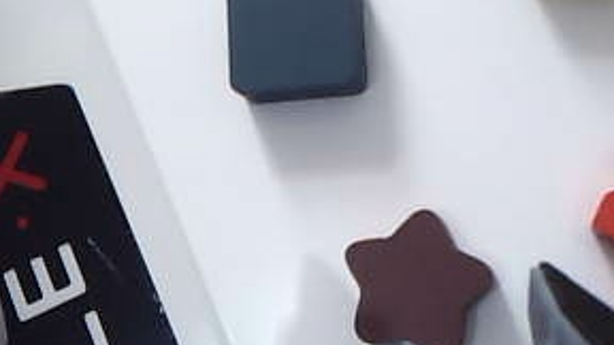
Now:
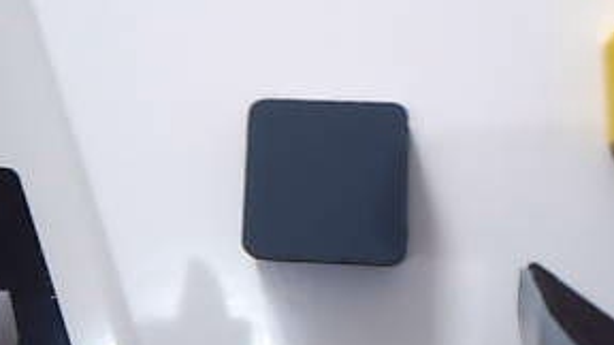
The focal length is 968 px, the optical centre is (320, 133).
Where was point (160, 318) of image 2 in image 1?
[179, 157]
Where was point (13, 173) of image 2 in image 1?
[69, 88]
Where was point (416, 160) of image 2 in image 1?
[370, 7]
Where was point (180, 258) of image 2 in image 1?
[190, 109]
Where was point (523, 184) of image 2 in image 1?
[458, 13]
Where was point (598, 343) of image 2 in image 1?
on the gripper
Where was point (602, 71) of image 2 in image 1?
out of view
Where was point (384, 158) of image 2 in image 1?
out of view
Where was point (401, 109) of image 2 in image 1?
out of view
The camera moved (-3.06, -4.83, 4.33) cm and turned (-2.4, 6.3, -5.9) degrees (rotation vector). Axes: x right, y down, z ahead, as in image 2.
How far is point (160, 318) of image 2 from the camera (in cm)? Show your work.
Same point in image 1: (179, 157)
Lens distortion: small
Without the rotation = (179, 157) rotated by (2.4, -6.3, 5.9) degrees = (69, 96)
Parallax in y = 96 − 318 = -222 px
Pixels from centre = 96 − 133 = -37 px
Depth = (focal length × move down − pixels from centre × move ahead) ÷ parallax = (968 × (-4.83) − (-37) × 4.33) ÷ (-222) = (-4675.44 − (-160.21)) ÷ (-222) = -4515.23 ÷ (-222) = 20.3 cm
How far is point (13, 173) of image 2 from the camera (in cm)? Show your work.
Same point in image 1: (69, 88)
Lens distortion: small
Without the rotation = (69, 88) rotated by (2.4, -6.3, 5.9) degrees = (-41, 13)
Parallax in y = 13 − 173 = -160 px
Pixels from centre = 13 − 133 = -120 px
Depth = (focal length × move down − pixels from centre × move ahead) ÷ parallax = (968 × (-4.83) − (-120) × 4.33) ÷ (-160) = (-4675.44 − (-519.6)) ÷ (-160) = -4155.84 ÷ (-160) = 26.0 cm
